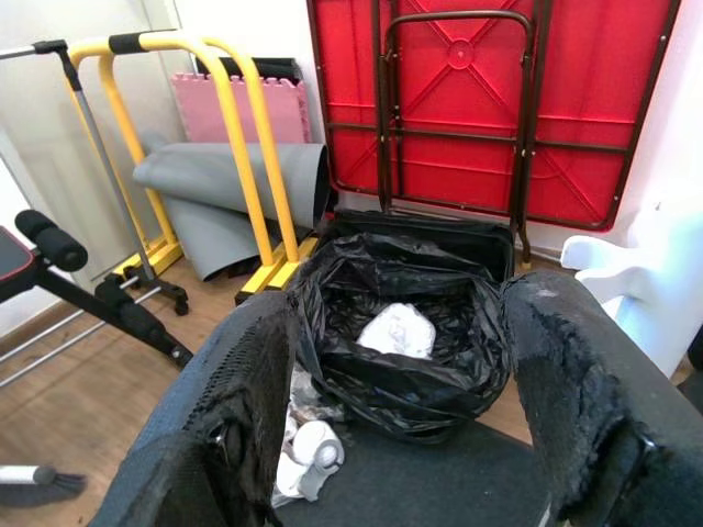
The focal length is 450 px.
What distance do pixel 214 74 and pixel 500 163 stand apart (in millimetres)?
732

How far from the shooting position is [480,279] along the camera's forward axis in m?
0.888

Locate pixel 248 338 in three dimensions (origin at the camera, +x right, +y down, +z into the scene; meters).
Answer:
(-0.019, 0.015, 0.081)

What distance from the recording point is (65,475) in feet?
2.906

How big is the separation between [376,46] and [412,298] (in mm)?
615

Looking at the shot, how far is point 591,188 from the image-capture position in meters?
1.058

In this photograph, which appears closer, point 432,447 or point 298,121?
point 432,447

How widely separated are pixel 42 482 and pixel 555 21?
53.26 inches

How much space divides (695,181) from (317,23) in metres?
0.984

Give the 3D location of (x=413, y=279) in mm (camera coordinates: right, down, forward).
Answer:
(141, 50, 999)

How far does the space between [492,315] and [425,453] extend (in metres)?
0.305

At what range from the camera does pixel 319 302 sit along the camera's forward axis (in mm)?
929

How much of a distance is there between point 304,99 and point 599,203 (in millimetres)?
870

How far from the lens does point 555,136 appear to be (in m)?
1.034

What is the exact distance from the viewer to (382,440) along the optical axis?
0.901m

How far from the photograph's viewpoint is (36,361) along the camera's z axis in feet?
3.797

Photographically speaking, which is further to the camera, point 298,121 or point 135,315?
point 298,121

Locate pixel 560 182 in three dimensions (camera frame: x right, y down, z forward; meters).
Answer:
(0.515, -0.182, 1.087)

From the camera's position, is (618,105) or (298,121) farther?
(298,121)

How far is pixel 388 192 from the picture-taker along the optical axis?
51.17 inches

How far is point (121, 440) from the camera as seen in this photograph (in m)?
0.981
